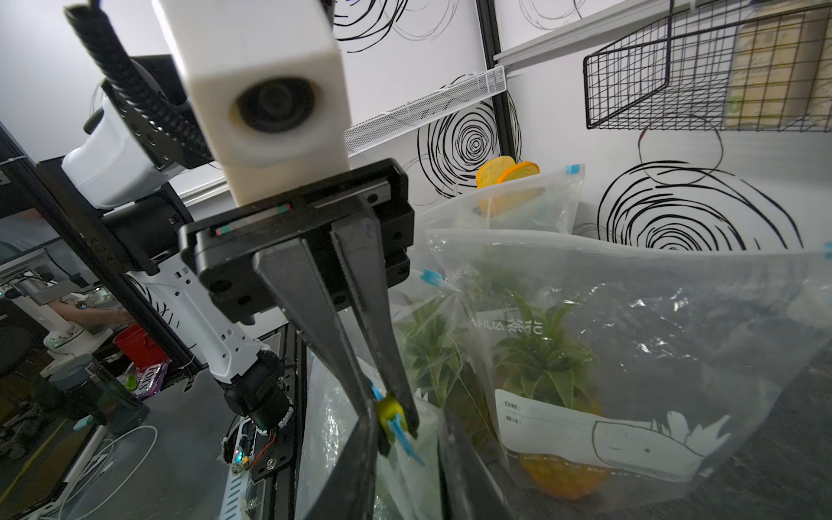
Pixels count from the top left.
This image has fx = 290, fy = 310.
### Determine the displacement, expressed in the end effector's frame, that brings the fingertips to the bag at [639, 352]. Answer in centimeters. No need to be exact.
right: 16 cm, then down: 6 cm, then forward: 9 cm

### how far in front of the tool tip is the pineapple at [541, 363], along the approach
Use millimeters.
about 124 mm

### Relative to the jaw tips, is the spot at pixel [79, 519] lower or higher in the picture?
lower

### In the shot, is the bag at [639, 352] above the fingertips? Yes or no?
yes

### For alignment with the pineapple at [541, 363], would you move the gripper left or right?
right

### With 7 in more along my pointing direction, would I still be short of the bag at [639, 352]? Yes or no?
no

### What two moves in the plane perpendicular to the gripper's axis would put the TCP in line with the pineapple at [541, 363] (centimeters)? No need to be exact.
right: 11 cm, then down: 10 cm

